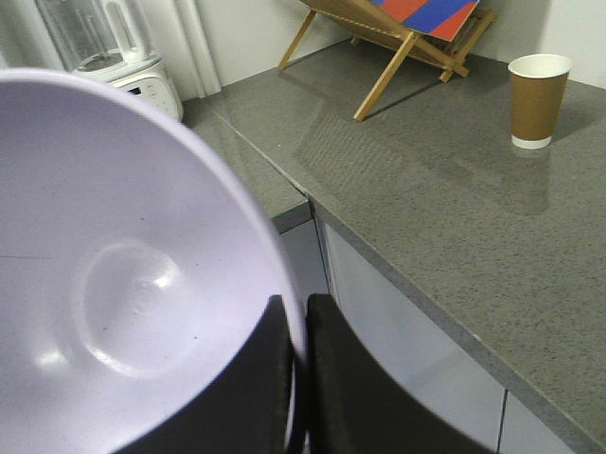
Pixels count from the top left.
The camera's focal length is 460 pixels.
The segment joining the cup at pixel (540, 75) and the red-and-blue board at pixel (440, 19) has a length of 0.210 metres.
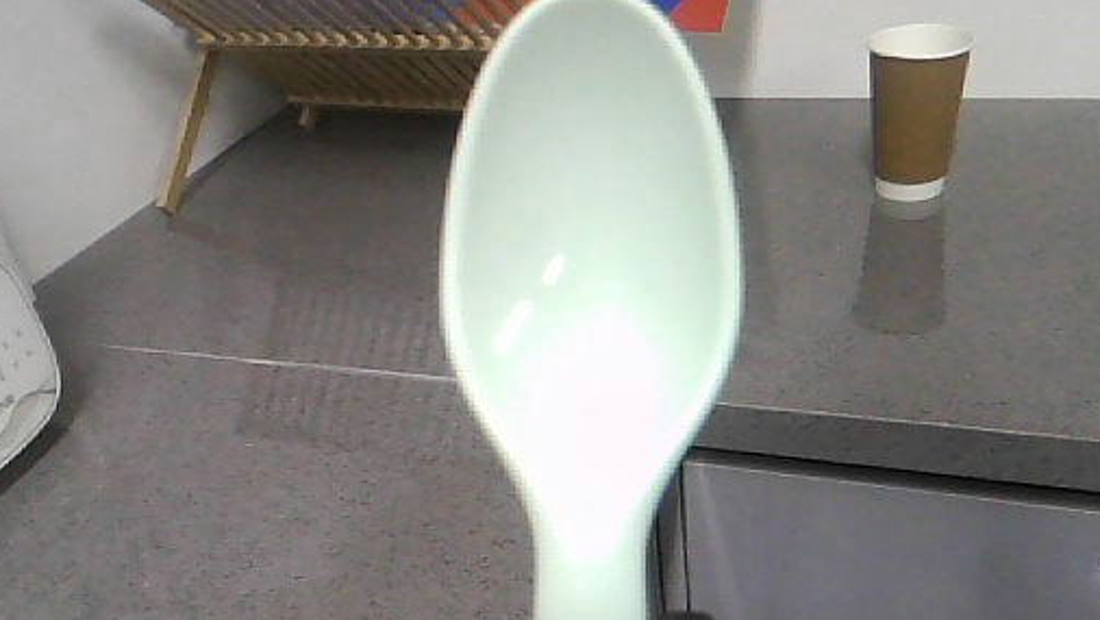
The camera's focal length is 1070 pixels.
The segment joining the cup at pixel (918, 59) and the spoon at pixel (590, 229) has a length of 0.782 metres.
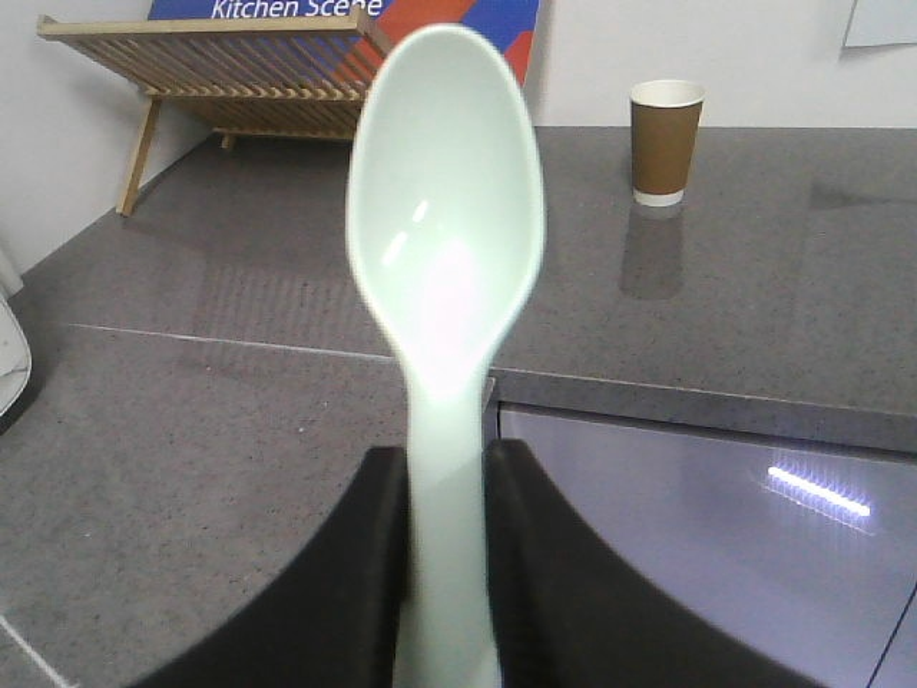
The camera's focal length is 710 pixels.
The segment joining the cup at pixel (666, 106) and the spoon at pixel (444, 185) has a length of 0.681 metres.
